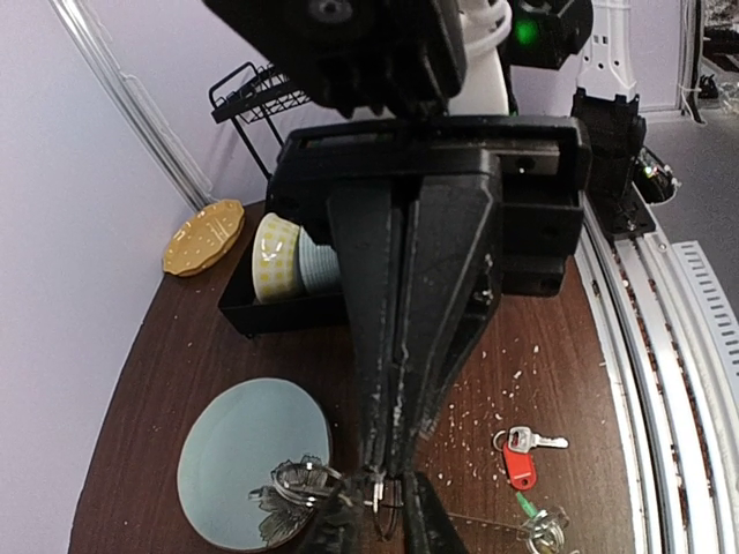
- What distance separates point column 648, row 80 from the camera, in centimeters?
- 49.8 cm.
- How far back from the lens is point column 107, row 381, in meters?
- 0.525 m.
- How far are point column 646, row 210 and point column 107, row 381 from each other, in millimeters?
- 836 mm.
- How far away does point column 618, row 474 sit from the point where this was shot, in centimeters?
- 25.9 cm.
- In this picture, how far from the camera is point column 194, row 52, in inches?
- 21.6 in.
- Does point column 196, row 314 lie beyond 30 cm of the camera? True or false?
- True.
